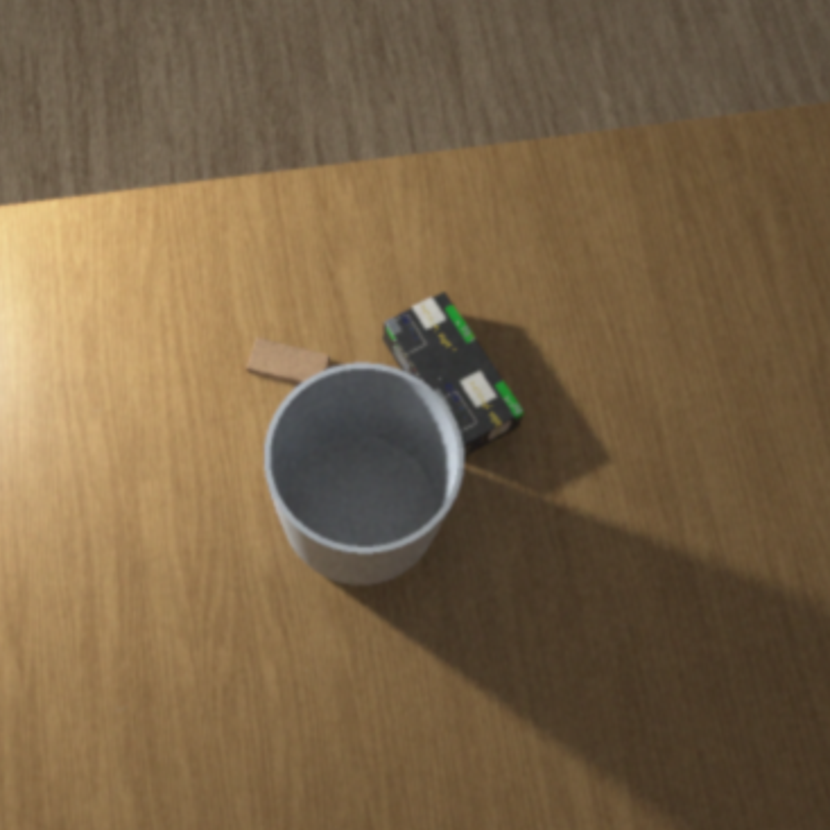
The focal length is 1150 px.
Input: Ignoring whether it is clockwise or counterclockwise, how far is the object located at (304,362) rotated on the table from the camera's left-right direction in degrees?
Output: 13
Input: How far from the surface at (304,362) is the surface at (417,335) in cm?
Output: 7.7
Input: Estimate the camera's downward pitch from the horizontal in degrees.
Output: 69
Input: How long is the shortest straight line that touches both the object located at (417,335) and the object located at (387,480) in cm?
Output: 1.9
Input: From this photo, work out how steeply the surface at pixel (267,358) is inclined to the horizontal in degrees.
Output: 1
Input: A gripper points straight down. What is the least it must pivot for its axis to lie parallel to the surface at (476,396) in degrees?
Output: 90
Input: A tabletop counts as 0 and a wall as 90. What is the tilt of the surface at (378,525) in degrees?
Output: 0
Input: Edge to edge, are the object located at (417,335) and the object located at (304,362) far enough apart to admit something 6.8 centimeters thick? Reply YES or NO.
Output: NO
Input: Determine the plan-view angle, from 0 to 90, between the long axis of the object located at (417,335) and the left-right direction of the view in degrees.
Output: 59
